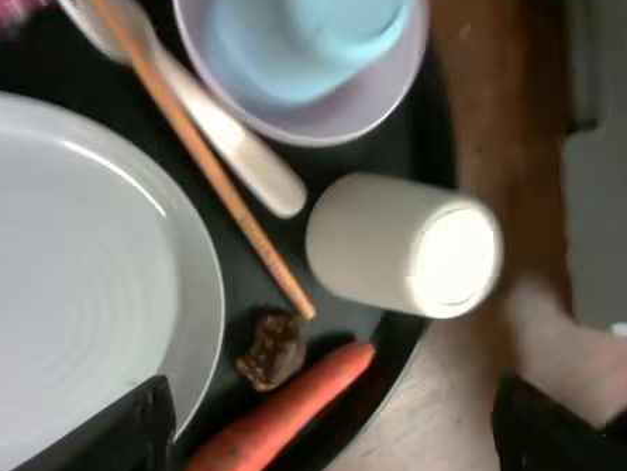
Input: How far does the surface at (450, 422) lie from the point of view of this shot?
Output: around 34.3 centimetres
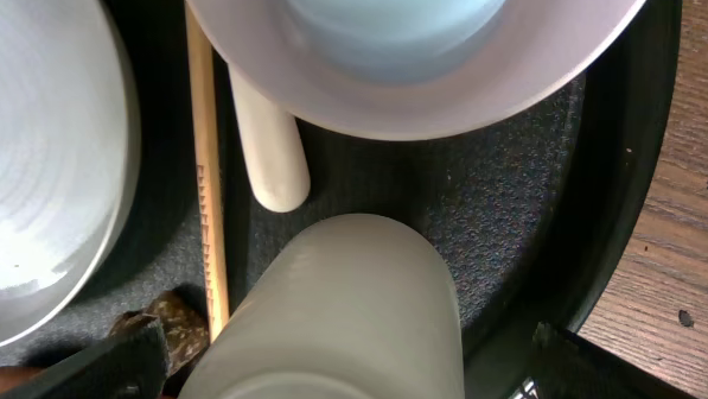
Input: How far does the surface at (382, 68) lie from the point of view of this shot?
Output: around 13.8 centimetres
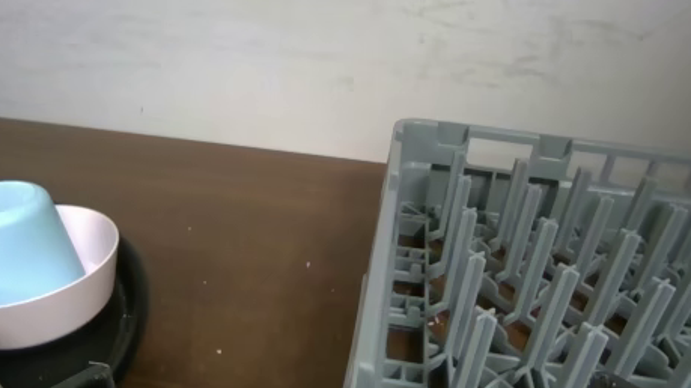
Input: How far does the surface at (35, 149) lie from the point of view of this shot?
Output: around 58.5 centimetres
